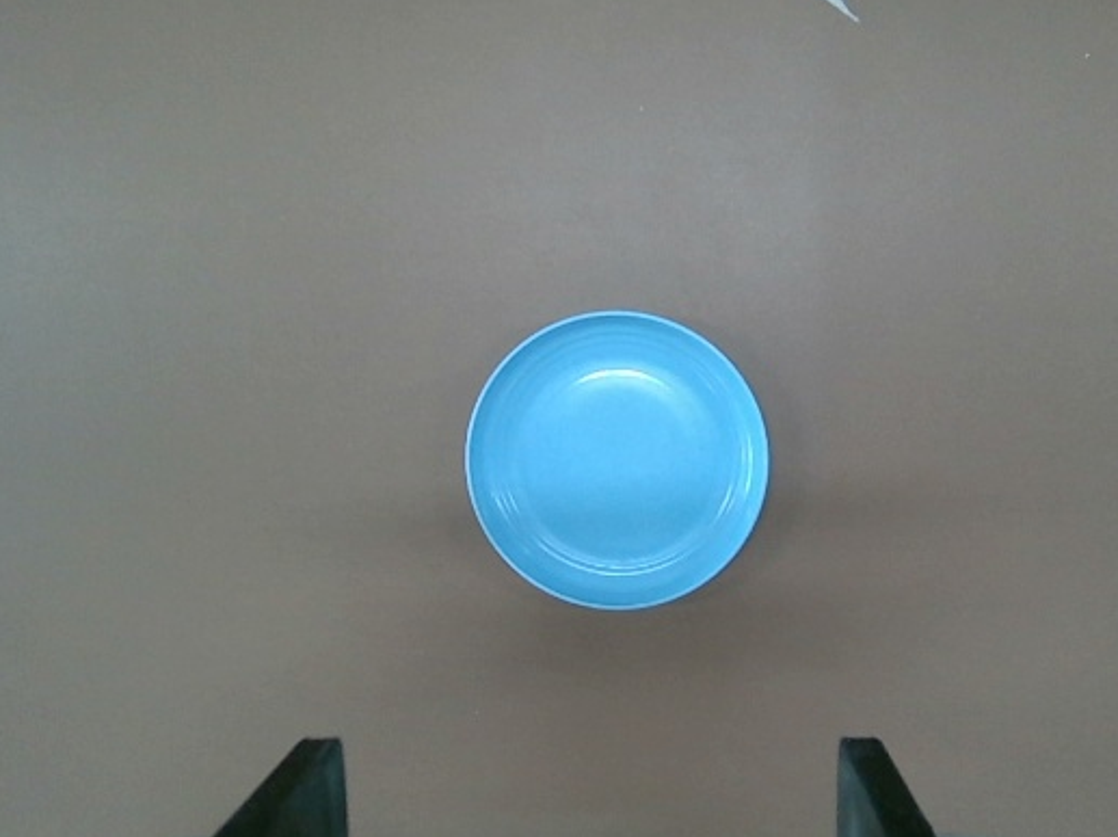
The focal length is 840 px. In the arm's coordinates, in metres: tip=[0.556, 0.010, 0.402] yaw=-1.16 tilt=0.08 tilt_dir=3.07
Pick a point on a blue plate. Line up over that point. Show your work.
Blue plate: at (619, 450)
Where the gripper would land: (654, 435)
Error right in the image ≈ -0.024 m
Error up in the image ≈ -0.010 m
Image right, in the arm's axes = (cos(yaw), sin(yaw)) = (cos(-1.16), sin(-1.16)) = (0.399, -0.917)
Image up, in the arm's axes = (-sin(yaw), cos(yaw)) = (0.917, 0.399)
Move = error right · image right + error up · image up = -0.024 · (0.399, -0.917) + (-0.010) · (0.917, 0.399) = (-0.019, 0.018) m
New position = tip + move = (0.556, 0.010) + (-0.019, 0.018) = (0.537, 0.028) m
Length of the move = √((-0.019)² + 0.018²) = 0.026 m
Lined up to begin with (within 0.02 m)? 0.026 ≥ 0.02, so no
